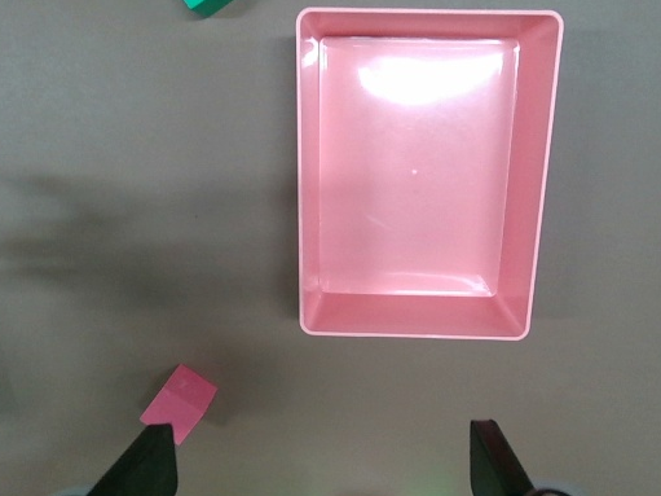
Input: Need the farther of pixel (618,99) and pixel (132,289) from the camera.
Output: Pixel (132,289).
Input: Need the farther of pixel (554,383) and pixel (431,34) from the camera.
Output: Pixel (554,383).
Input: Need the farther of the pink bin at pixel (414,166) and pixel (505,477) from the camera.
Output: The pink bin at pixel (414,166).
